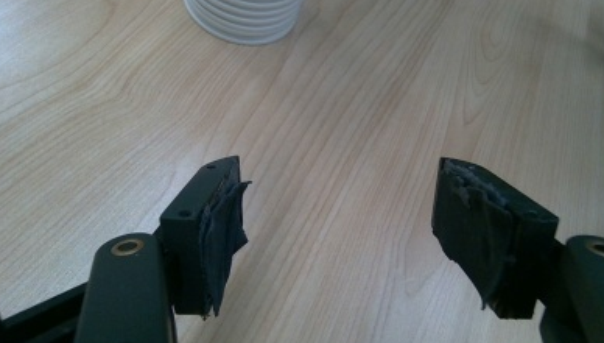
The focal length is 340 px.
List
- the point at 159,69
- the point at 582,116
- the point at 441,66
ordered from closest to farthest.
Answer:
the point at 159,69 → the point at 441,66 → the point at 582,116

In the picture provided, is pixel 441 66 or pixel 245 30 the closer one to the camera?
pixel 245 30

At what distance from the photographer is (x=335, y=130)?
0.649ft

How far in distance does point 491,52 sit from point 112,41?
272 millimetres

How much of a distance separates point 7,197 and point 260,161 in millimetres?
108

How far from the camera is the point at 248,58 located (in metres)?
0.204

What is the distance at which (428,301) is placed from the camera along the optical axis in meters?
0.167

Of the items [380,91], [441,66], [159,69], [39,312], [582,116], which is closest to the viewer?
[39,312]

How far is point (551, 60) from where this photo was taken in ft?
0.956

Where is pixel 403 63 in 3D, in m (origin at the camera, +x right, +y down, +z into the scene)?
(0.072, -0.076, 0.238)

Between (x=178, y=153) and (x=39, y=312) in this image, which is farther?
(x=178, y=153)

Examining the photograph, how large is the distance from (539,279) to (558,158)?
0.222m

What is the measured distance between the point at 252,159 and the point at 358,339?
10.0cm

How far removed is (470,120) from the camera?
0.231 metres

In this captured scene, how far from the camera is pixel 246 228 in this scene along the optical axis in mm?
160

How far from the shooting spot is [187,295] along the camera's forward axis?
0.074m

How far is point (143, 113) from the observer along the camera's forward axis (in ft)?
0.563

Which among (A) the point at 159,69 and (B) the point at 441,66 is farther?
(B) the point at 441,66

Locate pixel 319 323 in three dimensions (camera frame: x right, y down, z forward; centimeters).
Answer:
(0.8, 6.8, 15.0)

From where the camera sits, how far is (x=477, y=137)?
226mm

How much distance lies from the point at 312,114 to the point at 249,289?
0.337ft

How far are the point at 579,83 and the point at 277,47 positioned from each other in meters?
0.264

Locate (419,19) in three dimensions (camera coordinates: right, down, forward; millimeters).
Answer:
(92, -119, 266)
